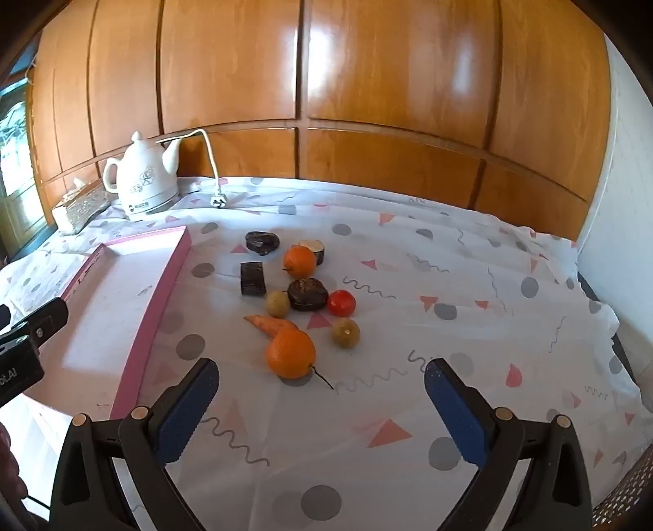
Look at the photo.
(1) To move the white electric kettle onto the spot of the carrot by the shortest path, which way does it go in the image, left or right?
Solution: Right
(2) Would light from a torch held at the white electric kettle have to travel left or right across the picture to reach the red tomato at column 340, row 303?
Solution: Right
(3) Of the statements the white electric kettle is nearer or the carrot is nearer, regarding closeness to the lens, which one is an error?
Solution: The white electric kettle is nearer
